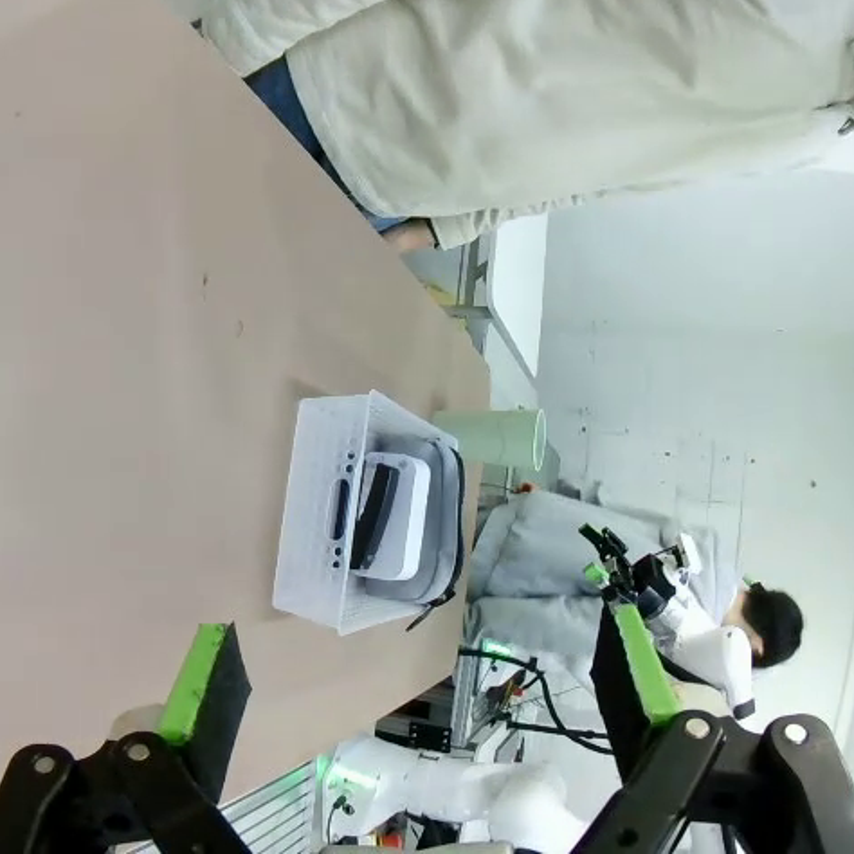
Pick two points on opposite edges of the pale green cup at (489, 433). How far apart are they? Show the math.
Real span ≈ 7.3 cm
Edge pixels: (489, 411), (489, 462)
Span in the image = 462 − 411 = 51 px
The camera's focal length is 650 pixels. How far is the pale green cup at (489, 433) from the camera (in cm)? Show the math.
Depth = focal length × real span ÷ span in the image = 650 × 7.3 ÷ 51 = 93.0 cm
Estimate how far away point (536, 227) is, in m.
1.725
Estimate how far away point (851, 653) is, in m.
2.745
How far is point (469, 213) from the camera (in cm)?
78.2
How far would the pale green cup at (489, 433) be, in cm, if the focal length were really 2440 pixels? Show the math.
Depth = focal length × real span ÷ span in the image = 2440 × 7.3 ÷ 51 = 349.3 cm
